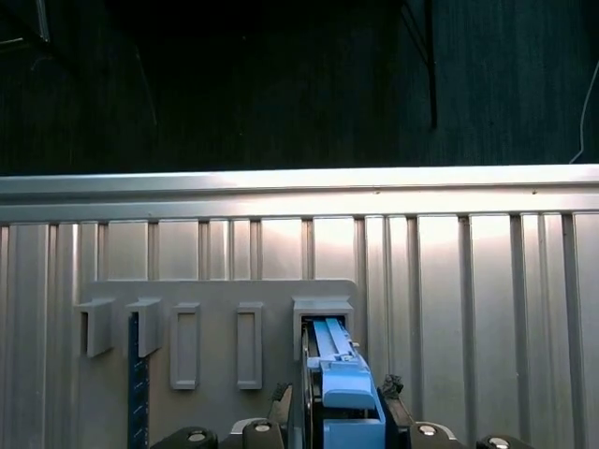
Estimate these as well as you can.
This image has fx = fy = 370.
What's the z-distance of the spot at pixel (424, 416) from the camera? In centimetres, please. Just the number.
27
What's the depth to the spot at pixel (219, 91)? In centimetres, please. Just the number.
110
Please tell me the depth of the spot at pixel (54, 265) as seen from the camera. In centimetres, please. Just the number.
28
